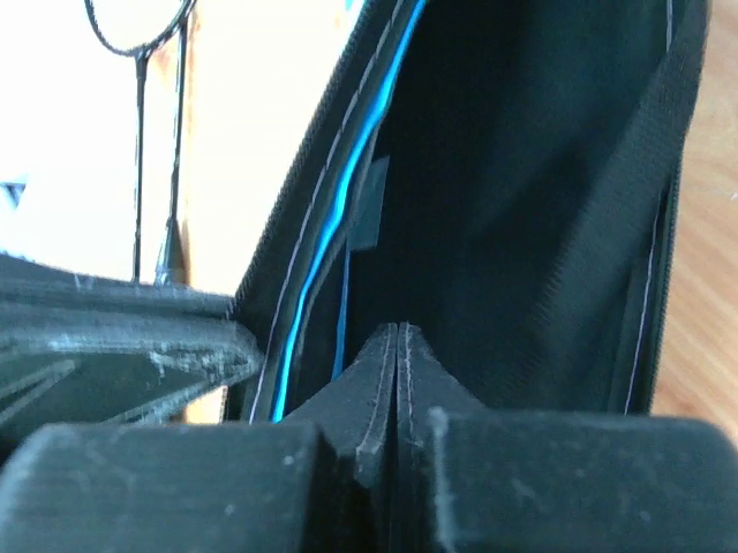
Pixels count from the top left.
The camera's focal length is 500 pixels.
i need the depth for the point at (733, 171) Looks like 22.6 centimeters.
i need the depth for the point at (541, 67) Looks like 23.9 centimeters.
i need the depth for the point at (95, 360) Looks like 10.5 centimeters.
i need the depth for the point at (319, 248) Looks like 11.7 centimeters.
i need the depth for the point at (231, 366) Looks like 11.4 centimeters.
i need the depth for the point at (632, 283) Looks like 22.1 centimeters.
